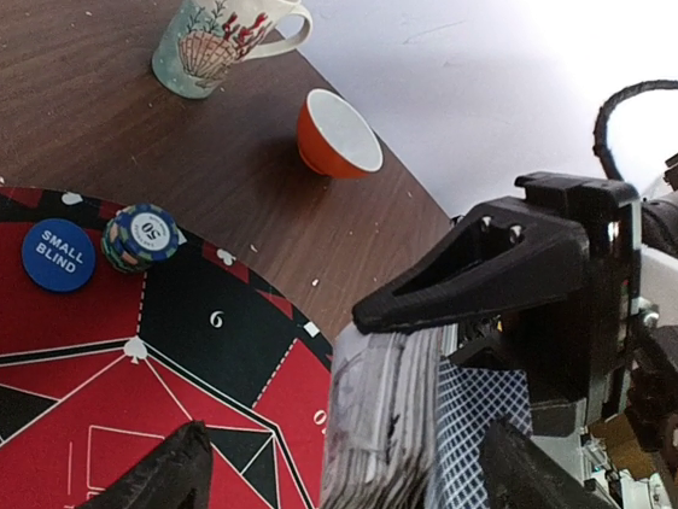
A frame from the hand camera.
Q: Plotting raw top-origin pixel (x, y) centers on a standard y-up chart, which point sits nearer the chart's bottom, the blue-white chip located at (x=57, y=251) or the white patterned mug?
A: the white patterned mug
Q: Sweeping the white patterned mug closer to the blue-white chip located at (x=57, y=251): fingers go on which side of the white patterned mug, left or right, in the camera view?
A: right
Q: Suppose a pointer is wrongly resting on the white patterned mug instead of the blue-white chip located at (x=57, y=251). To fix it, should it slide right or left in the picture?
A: left
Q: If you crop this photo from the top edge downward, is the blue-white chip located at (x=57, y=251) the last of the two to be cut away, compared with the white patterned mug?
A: yes
